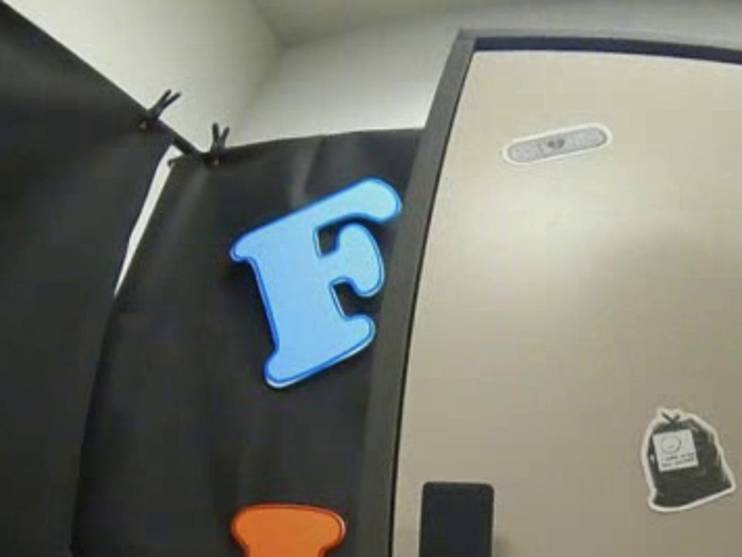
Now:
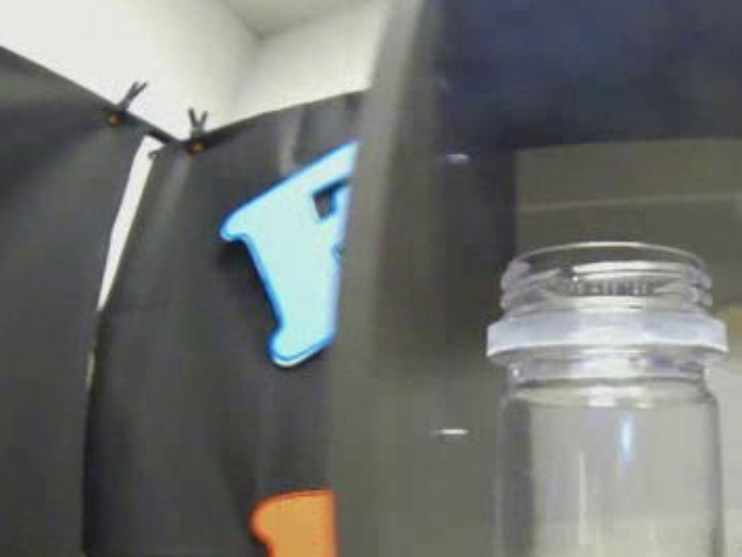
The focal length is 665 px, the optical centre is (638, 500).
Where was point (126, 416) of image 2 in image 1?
[123, 413]
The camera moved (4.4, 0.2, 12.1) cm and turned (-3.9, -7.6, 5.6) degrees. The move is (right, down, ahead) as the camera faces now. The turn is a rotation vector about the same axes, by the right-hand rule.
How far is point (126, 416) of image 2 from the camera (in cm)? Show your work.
In image 1: (123, 413)
Lens distortion: too large to triangulate
Estimated depth ≈ 68.2 cm
